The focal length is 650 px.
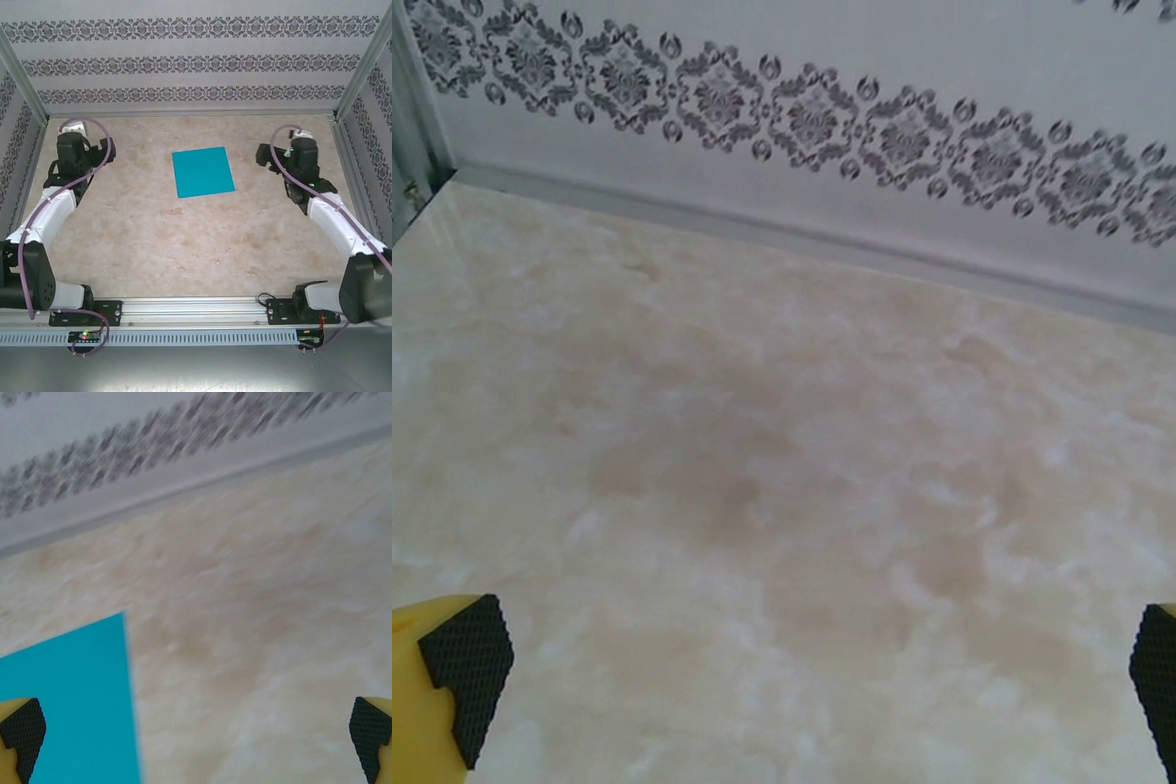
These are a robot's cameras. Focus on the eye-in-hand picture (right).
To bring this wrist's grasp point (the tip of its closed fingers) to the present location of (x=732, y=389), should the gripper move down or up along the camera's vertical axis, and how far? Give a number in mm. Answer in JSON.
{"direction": "up", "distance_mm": 36}

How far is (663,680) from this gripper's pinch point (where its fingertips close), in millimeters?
206

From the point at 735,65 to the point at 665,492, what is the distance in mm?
259

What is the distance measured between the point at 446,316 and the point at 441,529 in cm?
13.5

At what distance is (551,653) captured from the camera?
0.274 metres

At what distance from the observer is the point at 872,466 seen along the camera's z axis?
34.5 centimetres

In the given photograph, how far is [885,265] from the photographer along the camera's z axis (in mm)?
441

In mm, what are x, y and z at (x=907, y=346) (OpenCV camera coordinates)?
(77, -28, 399)

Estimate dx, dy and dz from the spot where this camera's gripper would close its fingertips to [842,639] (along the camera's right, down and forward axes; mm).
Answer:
(21, 77, 195)

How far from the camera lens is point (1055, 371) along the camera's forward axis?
0.399 m

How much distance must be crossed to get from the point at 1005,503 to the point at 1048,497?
26 millimetres

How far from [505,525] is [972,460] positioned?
241mm

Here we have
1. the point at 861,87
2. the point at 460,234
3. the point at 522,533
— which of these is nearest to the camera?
the point at 522,533

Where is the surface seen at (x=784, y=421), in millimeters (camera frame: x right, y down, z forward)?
(1, 17, 356)

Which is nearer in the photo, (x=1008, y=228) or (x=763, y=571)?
(x=763, y=571)

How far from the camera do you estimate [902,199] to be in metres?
0.441

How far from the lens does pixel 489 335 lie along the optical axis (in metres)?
0.371

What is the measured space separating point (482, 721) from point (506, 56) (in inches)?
17.13

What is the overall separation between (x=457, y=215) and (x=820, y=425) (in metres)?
0.277

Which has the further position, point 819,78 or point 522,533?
point 819,78

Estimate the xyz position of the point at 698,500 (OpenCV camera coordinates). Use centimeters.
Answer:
(-4.2, 5.4, 32.3)

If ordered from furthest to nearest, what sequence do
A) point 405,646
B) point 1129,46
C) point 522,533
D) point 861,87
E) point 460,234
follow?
point 460,234
point 861,87
point 1129,46
point 522,533
point 405,646

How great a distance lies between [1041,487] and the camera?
1.139 feet

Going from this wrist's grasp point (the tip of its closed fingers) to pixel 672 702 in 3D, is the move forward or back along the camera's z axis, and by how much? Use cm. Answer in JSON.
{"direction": "forward", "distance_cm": 17.3}

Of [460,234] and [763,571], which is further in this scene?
[460,234]

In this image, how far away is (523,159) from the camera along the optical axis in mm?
467

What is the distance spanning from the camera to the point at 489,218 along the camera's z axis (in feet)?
1.402
